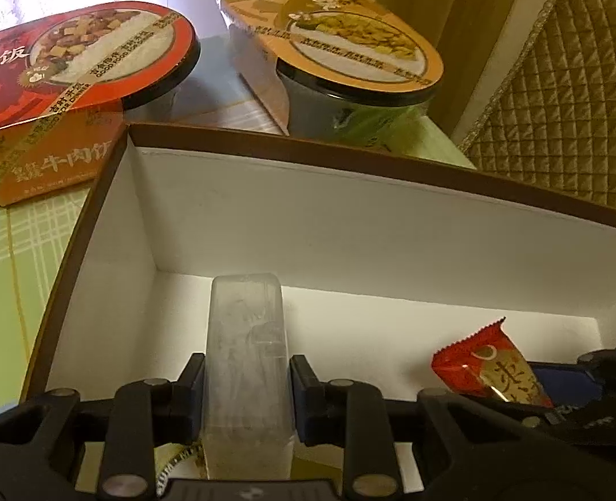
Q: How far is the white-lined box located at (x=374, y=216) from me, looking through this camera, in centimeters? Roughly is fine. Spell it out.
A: nineteen centimetres
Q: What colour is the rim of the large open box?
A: Brown
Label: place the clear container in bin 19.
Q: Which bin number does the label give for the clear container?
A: Bin 19
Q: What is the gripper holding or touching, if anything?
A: It seems to be holding a translucent, upright rectangular container between its jaws.
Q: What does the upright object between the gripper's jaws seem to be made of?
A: It seems to be made of clear or frosted plastic.
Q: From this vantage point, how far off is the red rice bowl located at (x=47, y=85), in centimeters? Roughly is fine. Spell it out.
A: nineteen centimetres
